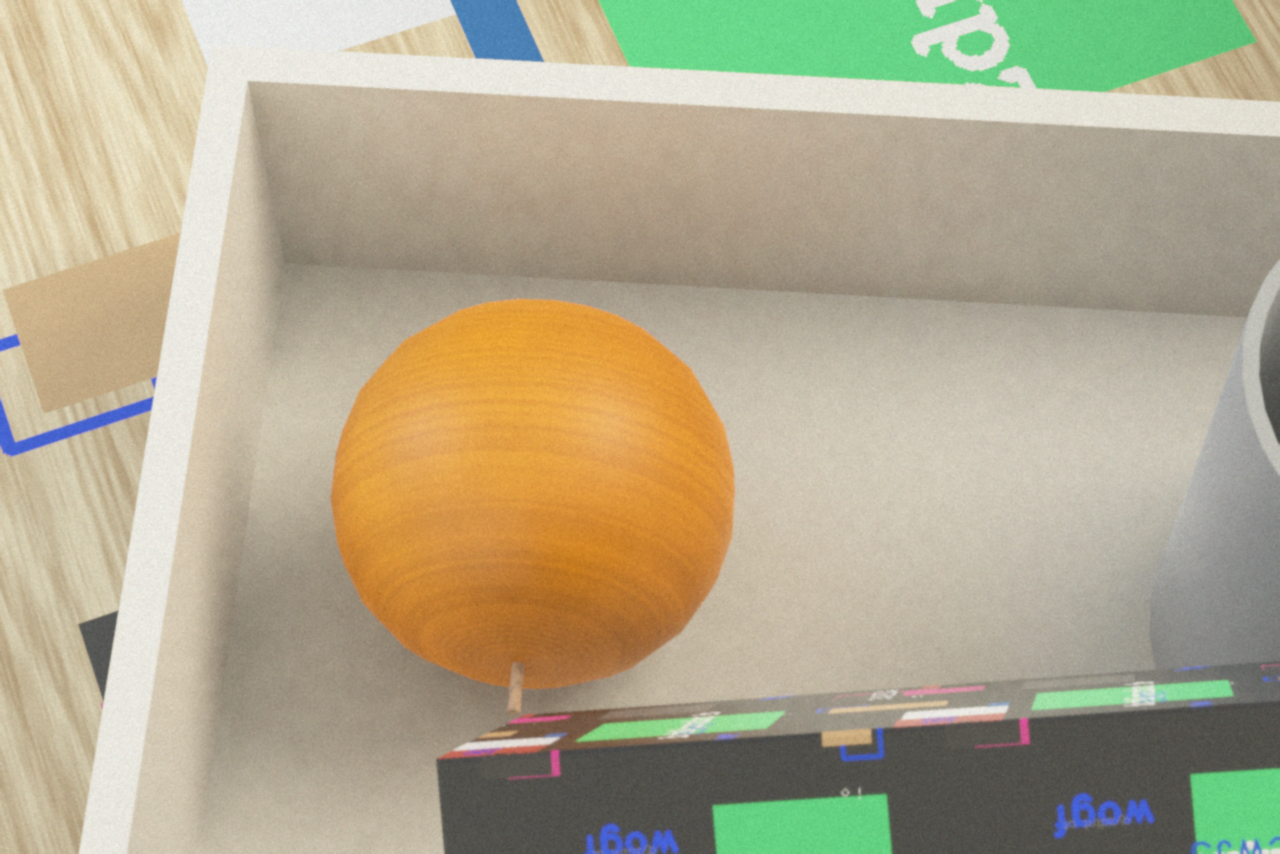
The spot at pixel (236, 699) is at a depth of twenty-four inches.
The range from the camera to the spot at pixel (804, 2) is twenty-eight inches.
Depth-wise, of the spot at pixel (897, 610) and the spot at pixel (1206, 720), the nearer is the spot at pixel (1206, 720).
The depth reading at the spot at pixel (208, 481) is twenty-three inches.
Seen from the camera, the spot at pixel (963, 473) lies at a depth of twenty-five inches.
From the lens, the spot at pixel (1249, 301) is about twenty-six inches away.
